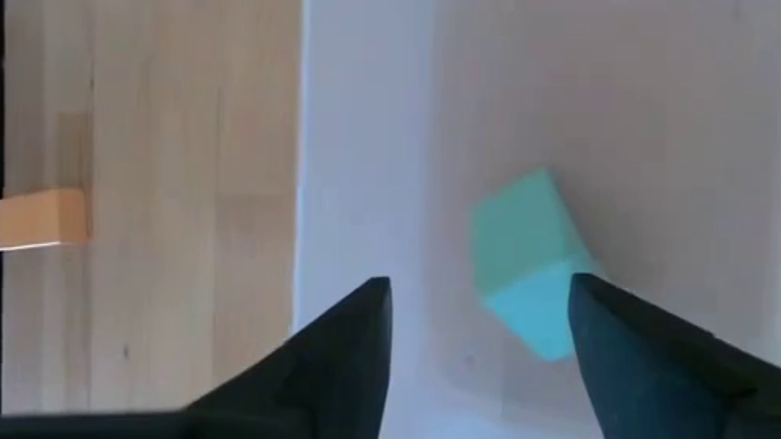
How far ahead of the fingertips, along the approach axis, is the pale tan wooden block? Round it.

The remaining forward travel before the fingers are even with the pale tan wooden block is 0.17 m.

What direction, left or right, puts the gripper in line with the pale tan wooden block?

Relative to my fingers, the pale tan wooden block is on my left.

